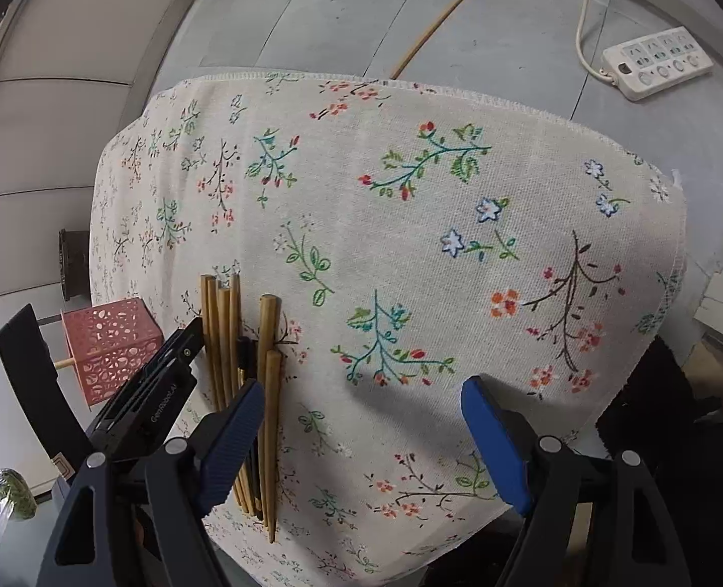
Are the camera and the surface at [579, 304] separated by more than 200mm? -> no
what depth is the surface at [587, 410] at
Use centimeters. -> Around 9.2cm.
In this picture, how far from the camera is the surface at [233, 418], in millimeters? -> The camera is 88mm from the surface at [233, 418].
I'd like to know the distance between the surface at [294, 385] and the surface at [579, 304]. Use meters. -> Roughly 0.148m.
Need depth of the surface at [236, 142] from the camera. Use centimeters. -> Somewhere near 16.3cm.
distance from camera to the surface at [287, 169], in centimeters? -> The camera is 14.5cm from the surface at [287, 169].
